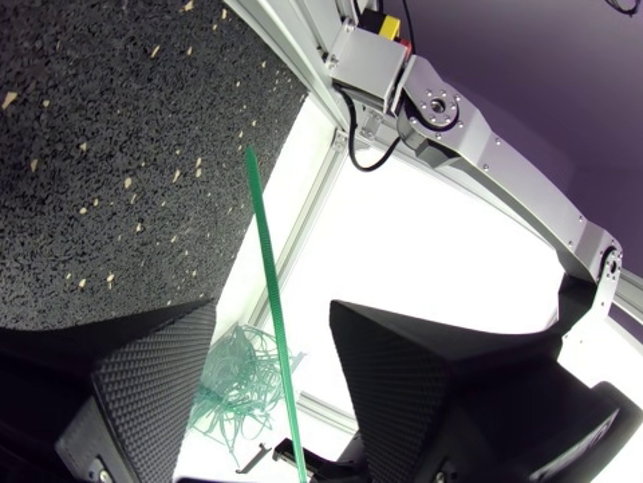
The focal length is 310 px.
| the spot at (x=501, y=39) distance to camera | 122 centimeters |
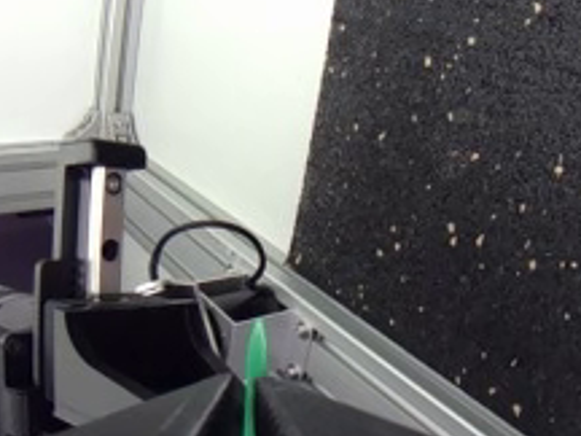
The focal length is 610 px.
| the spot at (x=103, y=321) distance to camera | 16 centimeters |
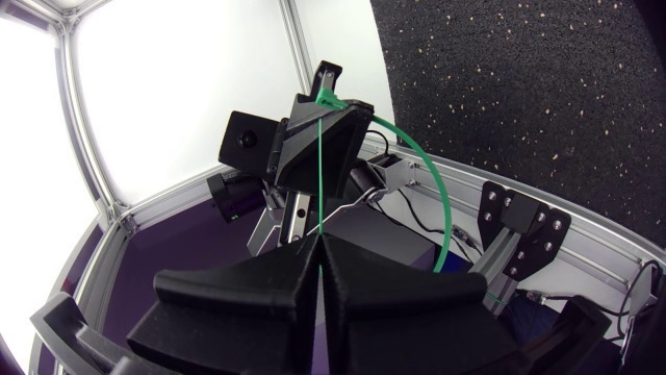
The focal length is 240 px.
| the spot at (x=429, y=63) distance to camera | 33 centimeters |
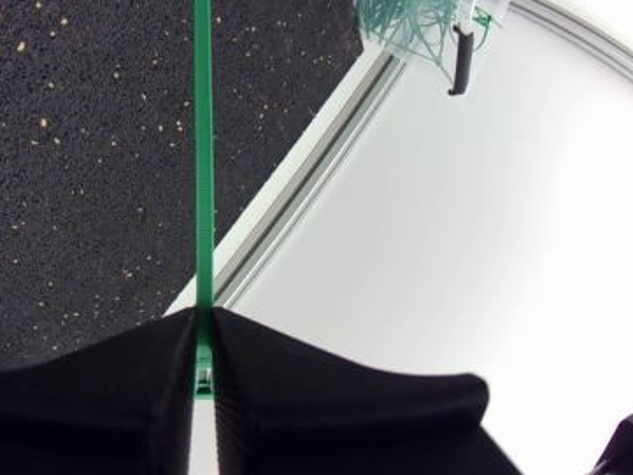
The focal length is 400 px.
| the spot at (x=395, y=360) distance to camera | 55 centimeters |
